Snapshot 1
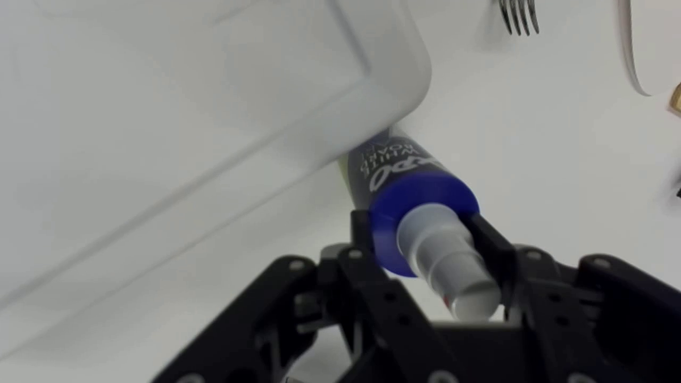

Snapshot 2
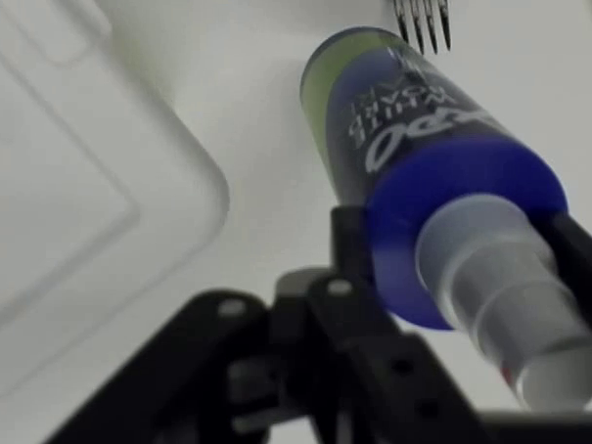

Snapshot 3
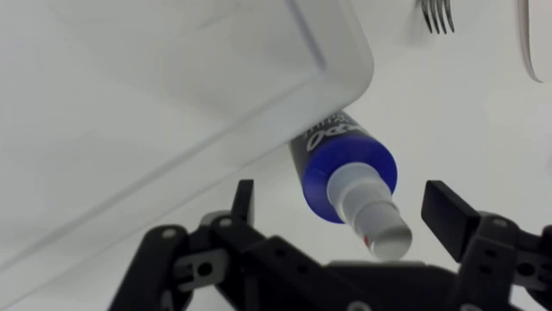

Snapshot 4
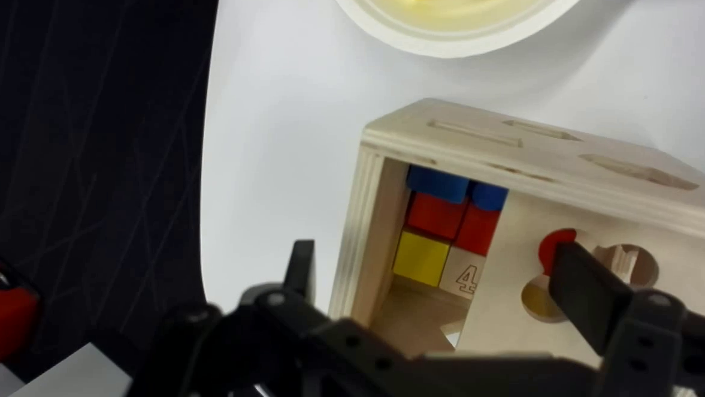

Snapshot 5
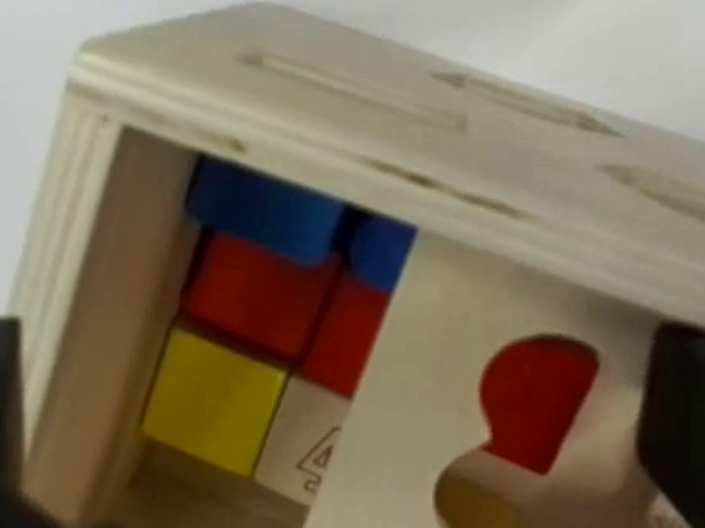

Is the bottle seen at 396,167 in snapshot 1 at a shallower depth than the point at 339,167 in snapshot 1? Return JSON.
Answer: {"value": true}
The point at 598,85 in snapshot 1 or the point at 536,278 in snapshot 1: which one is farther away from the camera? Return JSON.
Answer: {"value": "point at 598,85 in snapshot 1"}
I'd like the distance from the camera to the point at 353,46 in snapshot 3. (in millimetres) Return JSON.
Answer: {"value_mm": 157}
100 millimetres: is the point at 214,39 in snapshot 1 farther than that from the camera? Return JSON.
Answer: {"value": true}
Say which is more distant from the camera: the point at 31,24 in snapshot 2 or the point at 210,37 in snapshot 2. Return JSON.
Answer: {"value": "point at 210,37 in snapshot 2"}
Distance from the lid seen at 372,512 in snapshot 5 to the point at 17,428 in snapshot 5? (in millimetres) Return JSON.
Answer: {"value_mm": 88}
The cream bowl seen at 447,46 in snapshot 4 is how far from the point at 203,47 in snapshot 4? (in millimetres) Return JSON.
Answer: {"value_mm": 1030}
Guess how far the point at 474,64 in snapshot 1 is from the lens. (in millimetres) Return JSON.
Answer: {"value_mm": 277}
